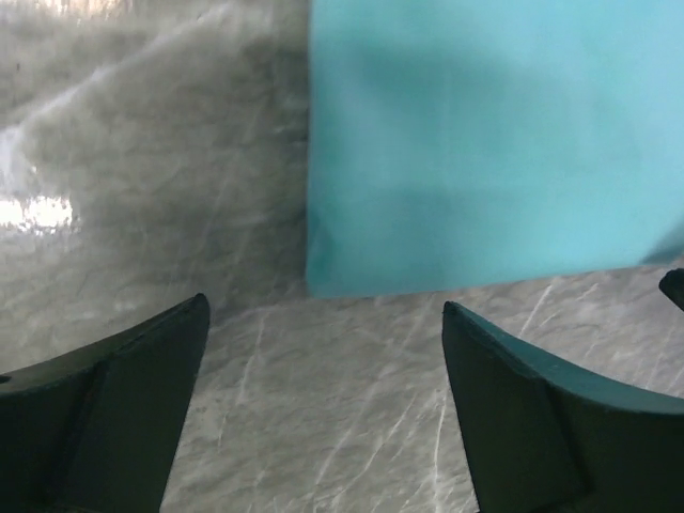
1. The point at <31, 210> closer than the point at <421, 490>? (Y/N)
Y
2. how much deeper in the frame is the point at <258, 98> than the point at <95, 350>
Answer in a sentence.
The point at <258, 98> sits deeper in the scene than the point at <95, 350>, by 0.048 metres.
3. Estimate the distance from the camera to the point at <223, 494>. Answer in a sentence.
The camera depth at the point at <223, 494> is 0.213 metres.
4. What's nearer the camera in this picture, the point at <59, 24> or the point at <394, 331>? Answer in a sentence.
Of the point at <394, 331> and the point at <59, 24>, the one nearer the lens is the point at <59, 24>.
